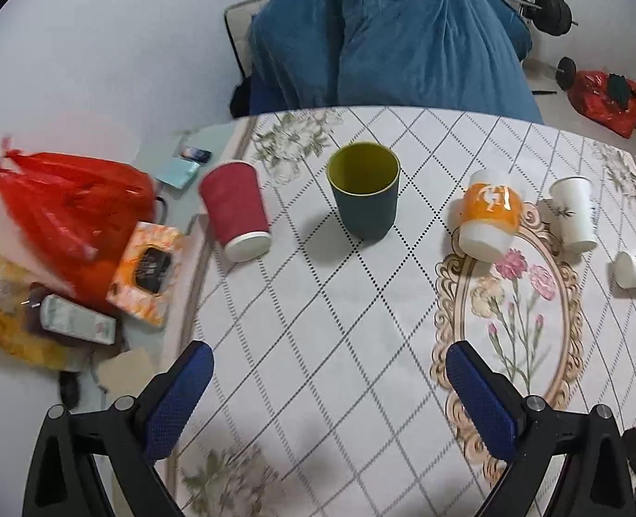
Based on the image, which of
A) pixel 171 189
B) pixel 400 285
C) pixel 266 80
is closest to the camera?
pixel 400 285

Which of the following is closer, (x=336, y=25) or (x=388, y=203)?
(x=388, y=203)

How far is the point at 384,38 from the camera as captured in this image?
451 mm

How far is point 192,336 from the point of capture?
341mm

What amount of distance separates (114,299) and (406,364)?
15.59 inches

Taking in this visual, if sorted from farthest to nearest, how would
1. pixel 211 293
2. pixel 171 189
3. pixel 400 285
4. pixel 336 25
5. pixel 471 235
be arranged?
1. pixel 336 25
2. pixel 171 189
3. pixel 211 293
4. pixel 400 285
5. pixel 471 235

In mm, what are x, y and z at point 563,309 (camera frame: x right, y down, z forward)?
(302, 63, 250)

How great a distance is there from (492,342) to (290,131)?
1.404 feet

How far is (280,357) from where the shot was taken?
0.309m

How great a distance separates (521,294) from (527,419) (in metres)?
0.279

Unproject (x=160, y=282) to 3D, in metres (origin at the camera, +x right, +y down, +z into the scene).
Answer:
(-0.209, 0.032, 0.335)

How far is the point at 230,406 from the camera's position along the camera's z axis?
0.975 ft

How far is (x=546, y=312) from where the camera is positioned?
0.841 ft

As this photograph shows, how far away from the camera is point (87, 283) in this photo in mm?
324

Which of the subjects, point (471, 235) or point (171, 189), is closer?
point (471, 235)

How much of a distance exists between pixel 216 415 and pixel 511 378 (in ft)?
1.141

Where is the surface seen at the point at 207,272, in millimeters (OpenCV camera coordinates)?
(-152, 19, 372)

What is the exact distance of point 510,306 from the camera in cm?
27.2

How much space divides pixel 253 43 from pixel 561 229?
84.0 centimetres

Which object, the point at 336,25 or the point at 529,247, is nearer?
the point at 529,247

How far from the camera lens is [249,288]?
35.0cm

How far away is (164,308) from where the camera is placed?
346 millimetres

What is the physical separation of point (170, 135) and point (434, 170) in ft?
1.799
